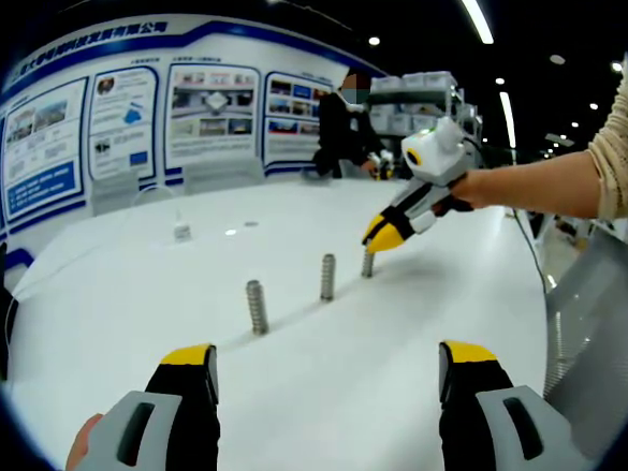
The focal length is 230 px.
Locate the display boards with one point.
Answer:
(127, 105)

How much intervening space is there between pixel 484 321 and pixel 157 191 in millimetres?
2243

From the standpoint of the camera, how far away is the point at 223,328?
21.0cm

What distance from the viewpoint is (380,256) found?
37.8 centimetres

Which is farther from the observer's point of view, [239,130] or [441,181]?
[239,130]

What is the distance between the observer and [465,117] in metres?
2.483

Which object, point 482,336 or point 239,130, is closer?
point 482,336

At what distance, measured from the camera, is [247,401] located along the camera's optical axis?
134 millimetres

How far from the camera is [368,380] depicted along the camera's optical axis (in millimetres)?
157

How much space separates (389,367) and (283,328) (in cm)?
11.0

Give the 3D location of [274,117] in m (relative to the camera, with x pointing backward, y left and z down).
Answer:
(-2.185, 0.436, -1.263)

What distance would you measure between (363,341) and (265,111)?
95.49 inches

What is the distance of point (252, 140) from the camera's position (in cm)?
212.8

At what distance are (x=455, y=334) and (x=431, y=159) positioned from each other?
20.3cm

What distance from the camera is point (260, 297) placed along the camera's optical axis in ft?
0.643

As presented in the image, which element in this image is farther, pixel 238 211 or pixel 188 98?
pixel 188 98

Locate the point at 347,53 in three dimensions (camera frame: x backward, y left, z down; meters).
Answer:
(-2.432, -0.431, -2.584)

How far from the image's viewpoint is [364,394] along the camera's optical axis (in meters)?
0.144
